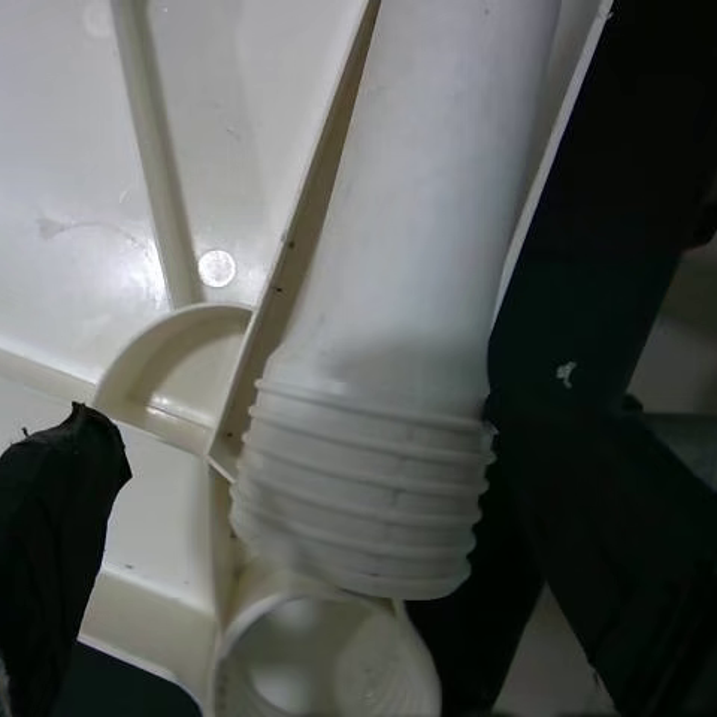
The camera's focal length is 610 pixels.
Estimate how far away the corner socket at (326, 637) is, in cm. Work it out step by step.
Physical size ≈ 5.1 cm
Endpoints: (221, 637), (417, 637)
Size in pixels = 417 - 221 = 196 px
Depth = focal length · physical size / size in pixels = 610 · 5.1 / 196 = 15.9 cm
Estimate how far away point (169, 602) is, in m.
0.18
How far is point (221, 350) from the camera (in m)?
0.17
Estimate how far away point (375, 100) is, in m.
0.12
